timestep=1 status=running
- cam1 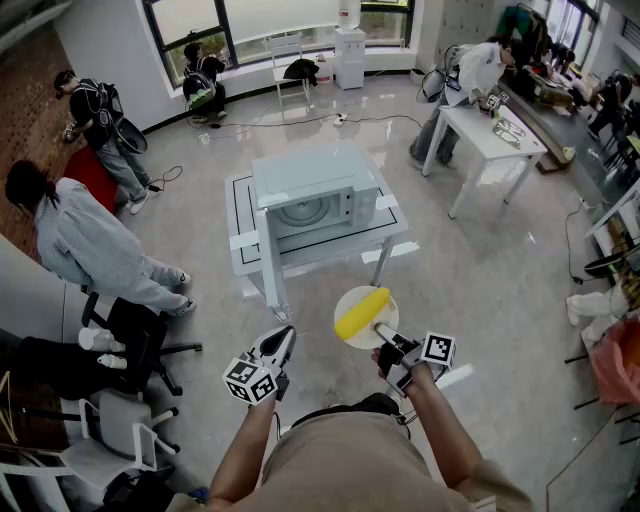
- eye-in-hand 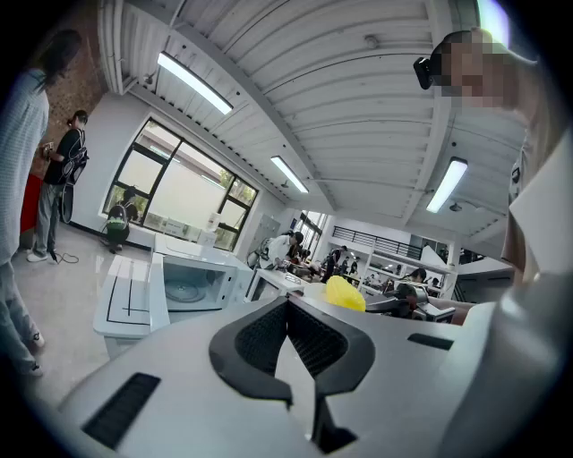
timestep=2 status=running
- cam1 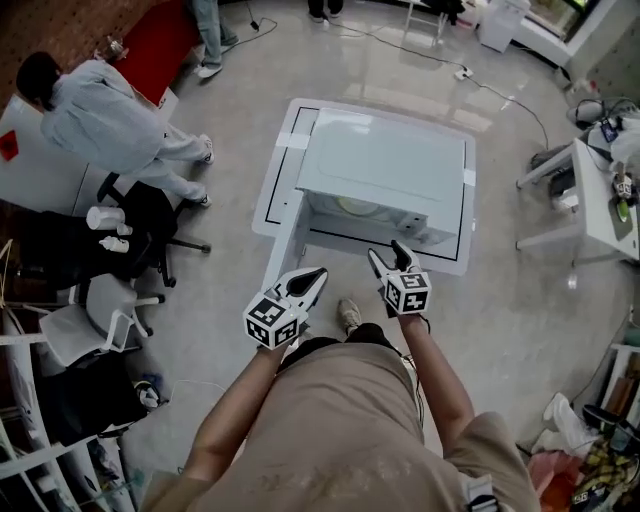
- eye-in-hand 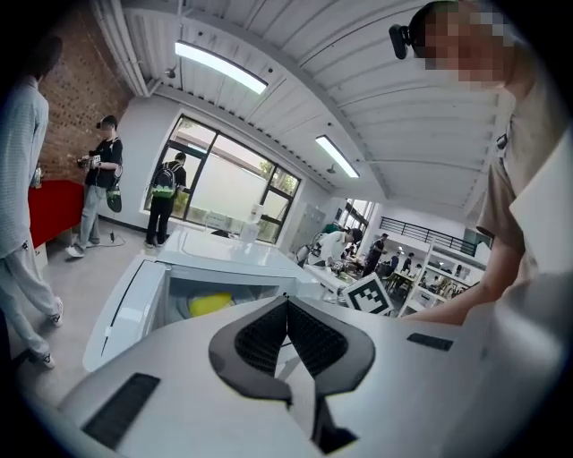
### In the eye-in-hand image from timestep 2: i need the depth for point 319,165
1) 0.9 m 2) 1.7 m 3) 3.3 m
3

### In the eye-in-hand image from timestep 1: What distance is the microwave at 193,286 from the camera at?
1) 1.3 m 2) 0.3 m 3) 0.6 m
3

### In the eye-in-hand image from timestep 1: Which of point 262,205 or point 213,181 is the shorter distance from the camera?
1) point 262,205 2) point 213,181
2

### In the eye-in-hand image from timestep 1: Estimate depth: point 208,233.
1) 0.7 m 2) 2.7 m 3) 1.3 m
2

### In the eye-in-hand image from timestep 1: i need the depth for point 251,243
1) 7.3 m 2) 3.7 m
2

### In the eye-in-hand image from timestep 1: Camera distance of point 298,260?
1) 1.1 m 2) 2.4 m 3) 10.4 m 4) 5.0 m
4

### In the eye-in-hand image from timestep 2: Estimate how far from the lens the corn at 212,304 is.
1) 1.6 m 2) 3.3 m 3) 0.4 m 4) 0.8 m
3

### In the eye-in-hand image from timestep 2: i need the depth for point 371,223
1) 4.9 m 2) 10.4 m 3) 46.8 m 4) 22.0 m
1

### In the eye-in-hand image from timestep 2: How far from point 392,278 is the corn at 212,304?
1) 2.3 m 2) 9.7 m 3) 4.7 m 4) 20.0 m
3

